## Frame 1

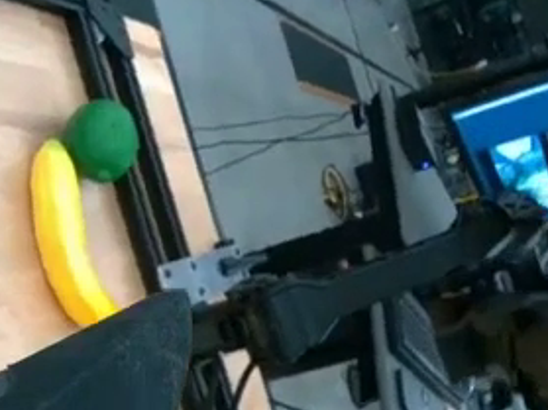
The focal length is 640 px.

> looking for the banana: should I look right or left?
Left.
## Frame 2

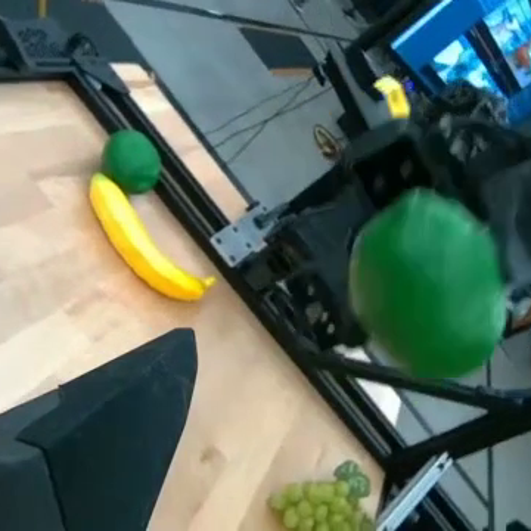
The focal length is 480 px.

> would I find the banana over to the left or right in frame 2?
Left.
